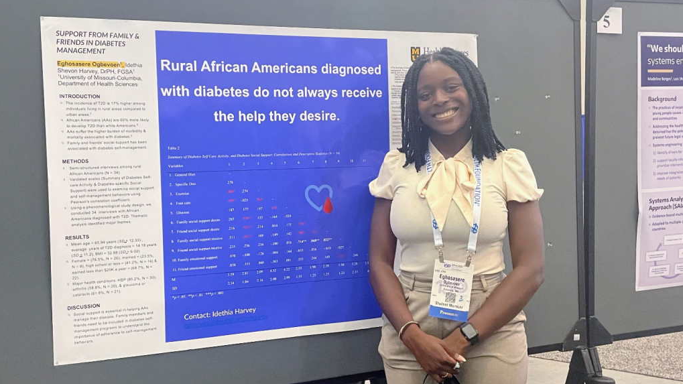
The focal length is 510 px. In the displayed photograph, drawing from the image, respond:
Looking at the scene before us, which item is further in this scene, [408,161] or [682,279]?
[682,279]

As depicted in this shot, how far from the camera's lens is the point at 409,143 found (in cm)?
149

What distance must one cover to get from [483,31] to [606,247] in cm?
89

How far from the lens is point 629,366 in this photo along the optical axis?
304cm

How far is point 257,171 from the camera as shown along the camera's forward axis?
1.59m

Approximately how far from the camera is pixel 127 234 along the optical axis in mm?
1481

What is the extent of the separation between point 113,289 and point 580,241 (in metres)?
1.55

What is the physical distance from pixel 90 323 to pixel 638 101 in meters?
1.97

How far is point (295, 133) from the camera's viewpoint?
1.62 meters

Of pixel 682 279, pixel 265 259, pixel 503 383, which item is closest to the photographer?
pixel 503 383

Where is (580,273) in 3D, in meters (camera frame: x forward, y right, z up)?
(1.84, 0.86, -0.29)

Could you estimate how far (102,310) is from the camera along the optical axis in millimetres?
1471

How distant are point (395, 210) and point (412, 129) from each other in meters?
0.25

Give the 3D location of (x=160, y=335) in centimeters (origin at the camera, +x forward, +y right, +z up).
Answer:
(152, -54, -43)

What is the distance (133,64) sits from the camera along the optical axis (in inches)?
58.2

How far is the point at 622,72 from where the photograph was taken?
1.85 meters

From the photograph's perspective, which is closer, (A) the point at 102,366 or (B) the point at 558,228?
(A) the point at 102,366

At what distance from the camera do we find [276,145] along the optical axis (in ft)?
5.26

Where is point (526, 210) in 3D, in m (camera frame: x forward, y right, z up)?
(1.39, 0.50, -0.05)

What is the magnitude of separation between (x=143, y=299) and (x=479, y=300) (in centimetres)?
96

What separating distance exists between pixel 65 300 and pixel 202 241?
1.33 feet

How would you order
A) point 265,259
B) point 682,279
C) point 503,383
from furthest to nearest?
point 682,279
point 265,259
point 503,383
